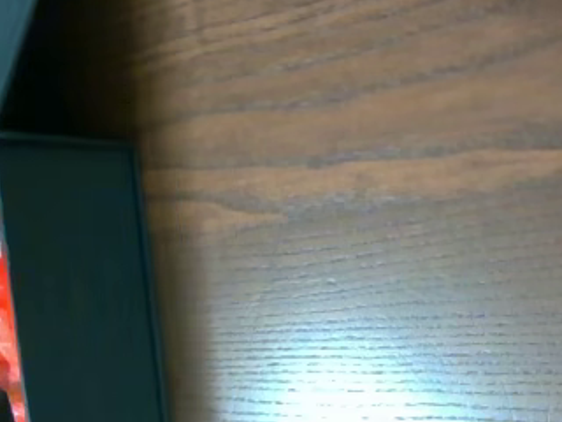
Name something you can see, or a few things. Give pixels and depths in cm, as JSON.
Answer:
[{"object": "box", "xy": [79, 312], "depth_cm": 23.8}]

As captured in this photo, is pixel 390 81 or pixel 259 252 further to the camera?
pixel 259 252

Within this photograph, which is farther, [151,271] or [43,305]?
[151,271]

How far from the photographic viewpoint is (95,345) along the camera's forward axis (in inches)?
9.63

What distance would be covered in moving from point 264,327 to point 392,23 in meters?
0.140

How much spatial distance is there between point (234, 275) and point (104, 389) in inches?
2.96

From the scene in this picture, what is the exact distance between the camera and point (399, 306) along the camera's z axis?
230mm

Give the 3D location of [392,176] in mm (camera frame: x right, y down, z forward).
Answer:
(45, -14, 228)

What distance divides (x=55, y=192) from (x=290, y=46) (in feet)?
0.376

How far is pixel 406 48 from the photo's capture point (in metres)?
0.222

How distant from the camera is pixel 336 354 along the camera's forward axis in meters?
0.244

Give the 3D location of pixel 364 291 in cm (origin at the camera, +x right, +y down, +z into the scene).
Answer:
(3.5, 3.3, 23.6)

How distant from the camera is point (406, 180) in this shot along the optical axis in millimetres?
226

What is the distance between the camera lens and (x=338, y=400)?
0.245 metres

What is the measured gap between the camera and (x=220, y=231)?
26.4 cm

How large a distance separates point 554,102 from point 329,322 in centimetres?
12.3

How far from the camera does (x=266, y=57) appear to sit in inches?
9.77

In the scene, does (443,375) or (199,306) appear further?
(199,306)
